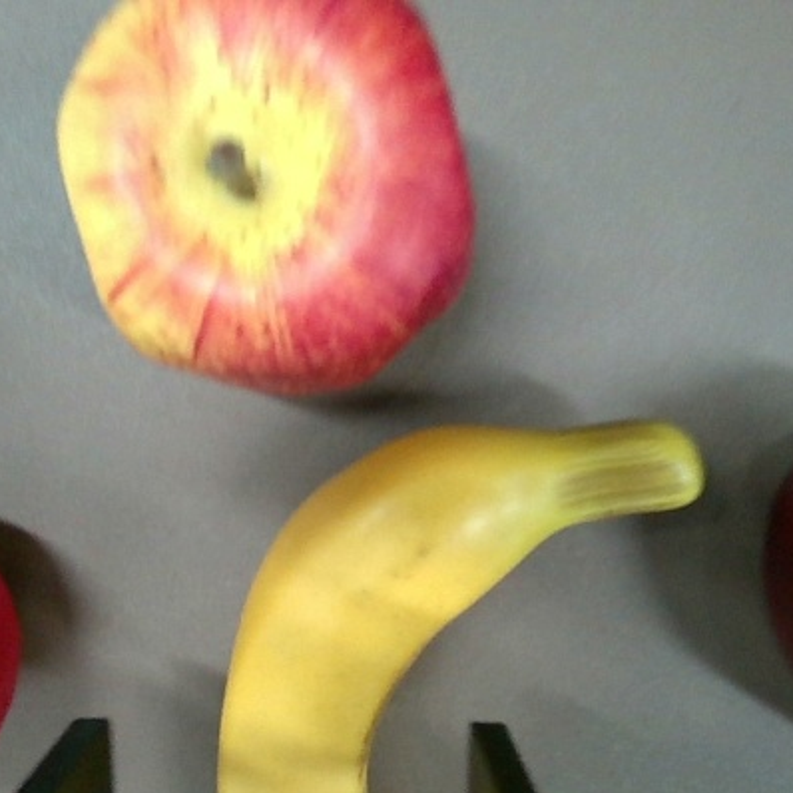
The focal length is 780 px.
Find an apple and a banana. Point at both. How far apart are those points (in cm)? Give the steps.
Apple: pixel (265, 170), depth ≈ 11.1 cm
Banana: pixel (413, 532), depth ≈ 14.4 cm
Gap in the image plane ≈ 5.9 cm
Depth gap = 14.4 − 11.1 = 3.3 cm
Total distance = √(gap in the image plane² + depth gap²) = √(5.9² + 3.3²) = 6.8 cm
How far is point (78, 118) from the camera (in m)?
0.111
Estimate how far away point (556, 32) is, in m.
0.162
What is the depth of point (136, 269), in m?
0.114
